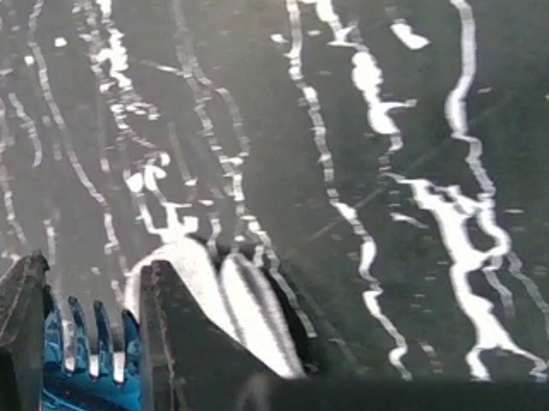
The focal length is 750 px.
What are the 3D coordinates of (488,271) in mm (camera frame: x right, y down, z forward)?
(67, 21, 259)

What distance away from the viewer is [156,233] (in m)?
0.341

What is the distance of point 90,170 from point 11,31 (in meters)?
0.079

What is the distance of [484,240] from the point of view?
0.841ft

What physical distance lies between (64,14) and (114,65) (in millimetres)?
36

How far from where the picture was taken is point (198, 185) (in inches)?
12.44

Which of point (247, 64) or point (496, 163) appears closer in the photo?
point (496, 163)

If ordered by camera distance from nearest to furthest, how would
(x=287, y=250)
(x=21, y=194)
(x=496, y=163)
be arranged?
(x=496, y=163)
(x=287, y=250)
(x=21, y=194)

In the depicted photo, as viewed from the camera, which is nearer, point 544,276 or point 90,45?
point 544,276

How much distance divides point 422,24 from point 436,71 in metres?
0.015

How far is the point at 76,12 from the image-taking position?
0.320 m

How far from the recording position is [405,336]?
0.287 metres

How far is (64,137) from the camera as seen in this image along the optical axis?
0.354 metres

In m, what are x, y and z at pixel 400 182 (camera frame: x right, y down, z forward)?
(0.041, -0.008, 0.265)

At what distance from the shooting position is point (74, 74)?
1.096 ft

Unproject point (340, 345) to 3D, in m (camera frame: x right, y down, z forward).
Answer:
(0.024, 0.055, 0.305)

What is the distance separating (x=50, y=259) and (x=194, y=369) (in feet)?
1.078

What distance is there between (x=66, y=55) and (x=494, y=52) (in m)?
0.189

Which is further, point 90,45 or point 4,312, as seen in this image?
point 90,45

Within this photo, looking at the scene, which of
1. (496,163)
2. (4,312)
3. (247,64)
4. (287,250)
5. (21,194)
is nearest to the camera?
(4,312)

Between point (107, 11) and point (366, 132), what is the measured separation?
0.125m

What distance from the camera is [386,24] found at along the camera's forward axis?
24.6 centimetres

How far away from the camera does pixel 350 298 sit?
0.294 metres
